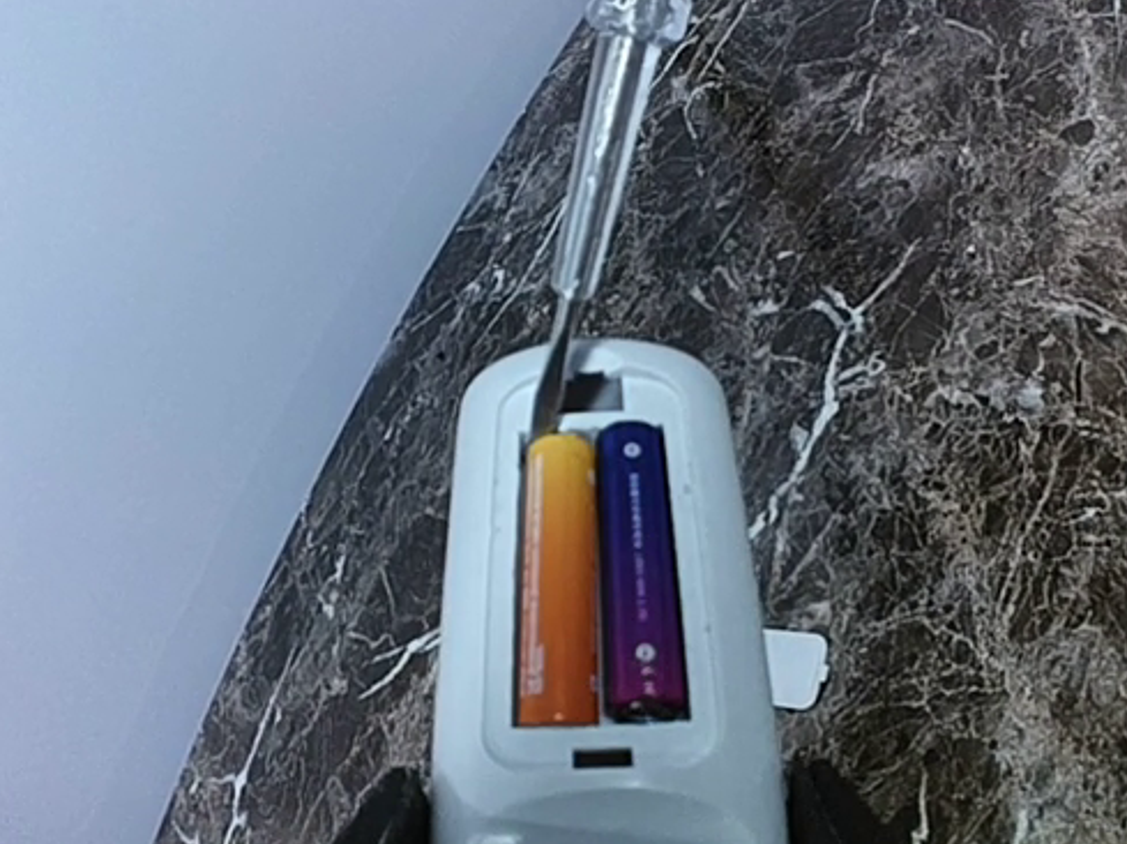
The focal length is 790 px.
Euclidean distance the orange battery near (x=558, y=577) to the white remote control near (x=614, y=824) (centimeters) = 3.3
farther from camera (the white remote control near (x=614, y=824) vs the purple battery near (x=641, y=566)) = purple battery
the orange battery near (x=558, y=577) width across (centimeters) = 1.0
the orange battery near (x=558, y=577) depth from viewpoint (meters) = 0.100
